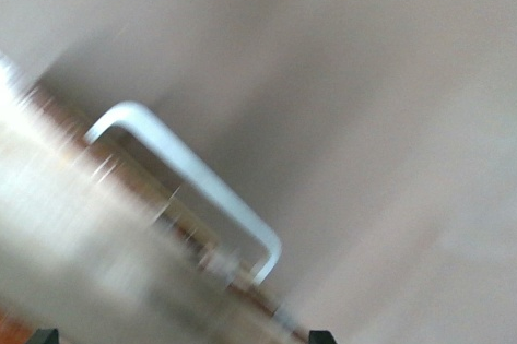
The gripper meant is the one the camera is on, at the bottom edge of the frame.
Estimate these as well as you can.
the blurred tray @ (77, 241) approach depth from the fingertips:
11.8 cm.
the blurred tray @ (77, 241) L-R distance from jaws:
Left: 7.9 cm.
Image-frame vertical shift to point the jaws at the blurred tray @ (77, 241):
Up.
